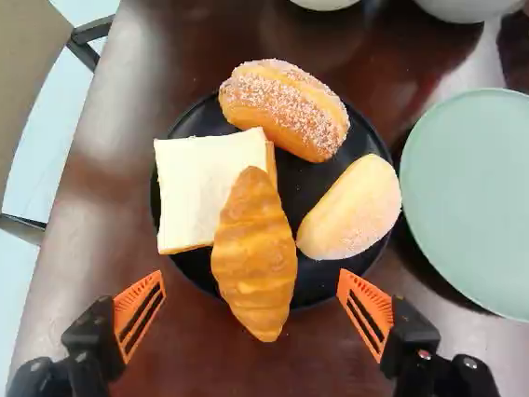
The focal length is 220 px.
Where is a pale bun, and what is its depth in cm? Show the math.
Location: (354, 208)
Opposite edges: (316, 259), (393, 170)
Size in the image = √((393 - 316)² + (259 - 170)²) = 118 px
Physical size ≈ 10.3 cm
Depth = focal length × physical size / size in the image = 220 × 10.3 / 118 = 19.2 cm
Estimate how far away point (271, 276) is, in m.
0.161
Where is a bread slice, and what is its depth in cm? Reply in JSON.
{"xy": [191, 189], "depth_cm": 20.9}
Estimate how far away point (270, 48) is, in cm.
28.5
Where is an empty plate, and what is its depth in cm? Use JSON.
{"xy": [480, 204], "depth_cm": 23.4}
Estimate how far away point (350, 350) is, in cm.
21.6
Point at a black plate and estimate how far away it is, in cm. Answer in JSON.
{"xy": [372, 142], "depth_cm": 24.6}
